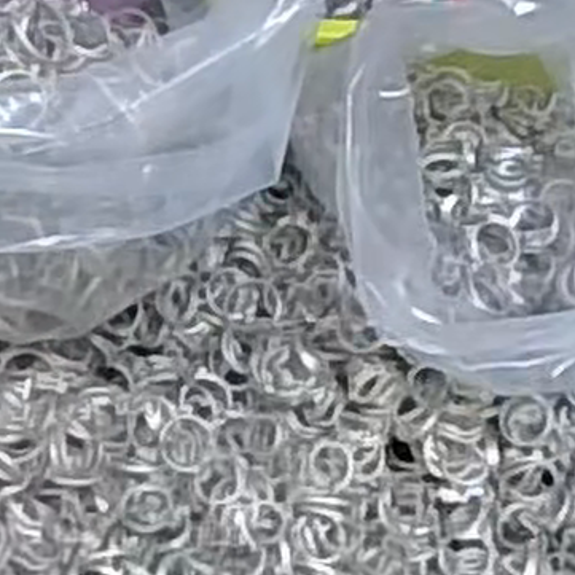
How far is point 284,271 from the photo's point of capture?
1.610 feet

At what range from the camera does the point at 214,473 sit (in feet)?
1.600

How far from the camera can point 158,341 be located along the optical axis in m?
0.488

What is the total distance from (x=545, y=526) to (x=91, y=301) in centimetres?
20.0

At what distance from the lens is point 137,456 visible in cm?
47.9

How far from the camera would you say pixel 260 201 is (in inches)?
20.67

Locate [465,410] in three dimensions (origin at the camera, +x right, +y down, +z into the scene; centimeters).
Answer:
(6.7, 4.6, 49.6)

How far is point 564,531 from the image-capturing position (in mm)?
490

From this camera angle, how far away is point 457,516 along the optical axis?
495 mm

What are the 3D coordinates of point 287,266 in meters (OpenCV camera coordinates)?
(0.000, -0.008, 0.490)

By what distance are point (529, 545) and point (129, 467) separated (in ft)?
0.498

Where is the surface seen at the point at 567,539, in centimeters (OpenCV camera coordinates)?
(10.2, 9.2, 48.8)

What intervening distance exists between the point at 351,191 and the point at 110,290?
0.087 meters

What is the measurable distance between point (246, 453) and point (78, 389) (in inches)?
2.92

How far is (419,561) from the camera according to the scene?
0.486 metres

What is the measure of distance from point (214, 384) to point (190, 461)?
1.30 inches

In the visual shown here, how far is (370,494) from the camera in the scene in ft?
1.600

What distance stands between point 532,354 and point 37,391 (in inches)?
6.78
